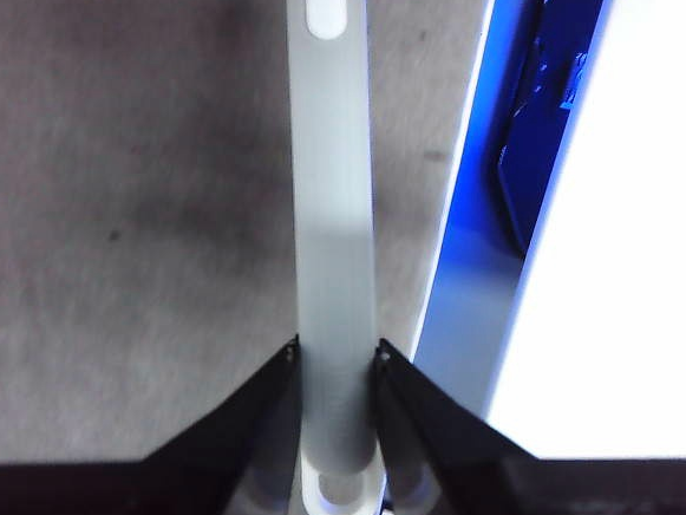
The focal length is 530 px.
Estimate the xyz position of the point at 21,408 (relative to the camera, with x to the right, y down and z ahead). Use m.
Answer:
(-0.179, 0.084, 0.300)

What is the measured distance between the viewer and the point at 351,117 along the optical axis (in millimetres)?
115

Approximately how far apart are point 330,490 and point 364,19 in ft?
0.357

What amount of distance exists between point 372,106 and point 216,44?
0.076 meters

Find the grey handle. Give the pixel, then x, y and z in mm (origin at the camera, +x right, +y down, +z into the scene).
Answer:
(332,201), at (-2, -12, 117)

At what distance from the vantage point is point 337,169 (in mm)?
116

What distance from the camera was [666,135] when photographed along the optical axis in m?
0.218

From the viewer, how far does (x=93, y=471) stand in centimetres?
5.7

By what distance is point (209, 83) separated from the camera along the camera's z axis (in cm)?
24.1

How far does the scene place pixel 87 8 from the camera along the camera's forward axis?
0.809 feet

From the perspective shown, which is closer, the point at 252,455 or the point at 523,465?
the point at 523,465

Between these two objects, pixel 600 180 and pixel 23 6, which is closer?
pixel 600 180

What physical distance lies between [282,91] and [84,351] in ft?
0.562

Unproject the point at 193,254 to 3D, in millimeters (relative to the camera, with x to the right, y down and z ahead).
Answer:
(-73, -1, 259)

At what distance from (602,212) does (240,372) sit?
18.2 centimetres

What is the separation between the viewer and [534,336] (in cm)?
24.8

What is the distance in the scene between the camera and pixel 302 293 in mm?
119

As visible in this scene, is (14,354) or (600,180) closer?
(600,180)
